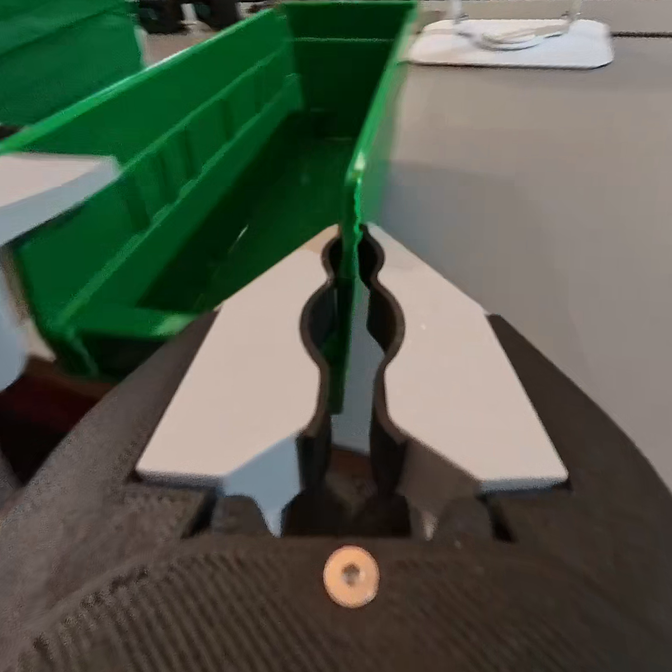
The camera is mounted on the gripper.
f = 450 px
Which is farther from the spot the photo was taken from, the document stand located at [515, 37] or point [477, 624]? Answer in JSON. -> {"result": "document stand located at [515, 37]"}
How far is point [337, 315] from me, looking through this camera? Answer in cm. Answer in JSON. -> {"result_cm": 13.6}
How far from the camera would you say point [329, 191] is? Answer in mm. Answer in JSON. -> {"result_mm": 295}
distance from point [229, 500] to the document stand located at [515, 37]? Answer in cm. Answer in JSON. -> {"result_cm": 61.7}
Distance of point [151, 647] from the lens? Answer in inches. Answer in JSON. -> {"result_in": 2.0}
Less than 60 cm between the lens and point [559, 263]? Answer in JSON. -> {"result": true}
